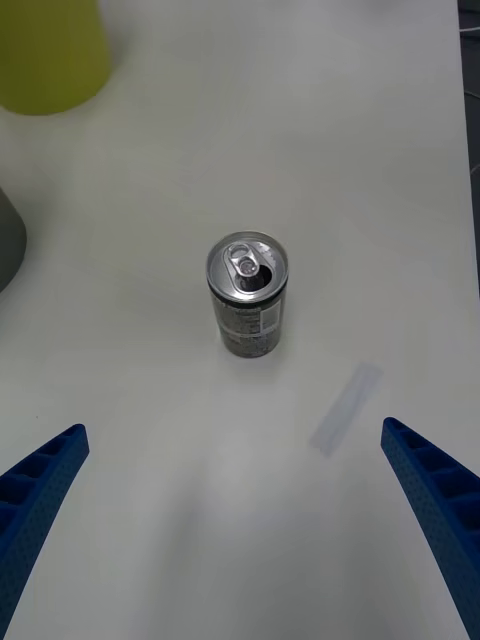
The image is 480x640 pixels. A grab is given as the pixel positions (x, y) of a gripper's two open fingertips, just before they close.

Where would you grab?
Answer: [[196, 292], [302, 285]]

